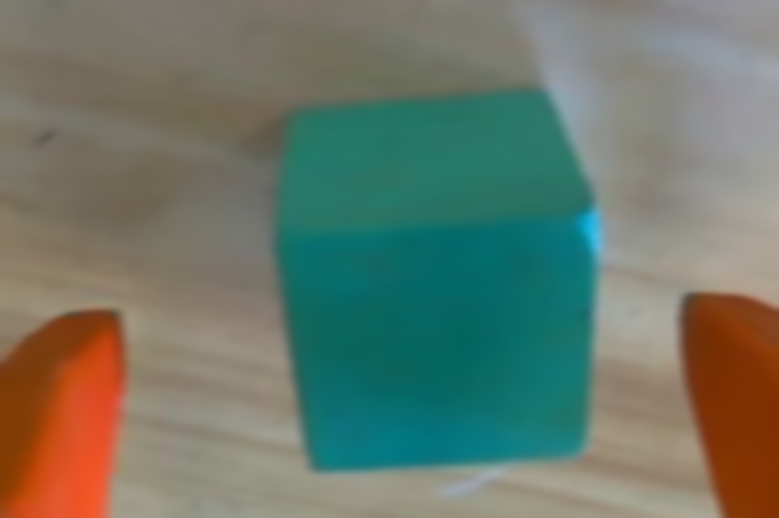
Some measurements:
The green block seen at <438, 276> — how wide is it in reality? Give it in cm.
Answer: about 3.9 cm
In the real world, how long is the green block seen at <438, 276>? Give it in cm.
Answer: about 5.5 cm
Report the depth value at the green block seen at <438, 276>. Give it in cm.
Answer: about 12.1 cm
